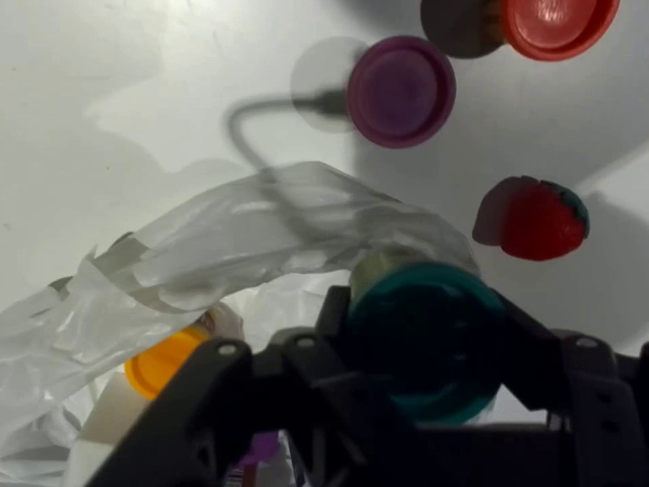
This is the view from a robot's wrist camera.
Which one is deeper in the image, point (197, 137) or point (33, 390)? Reply in plain English. The farther one is point (197, 137).
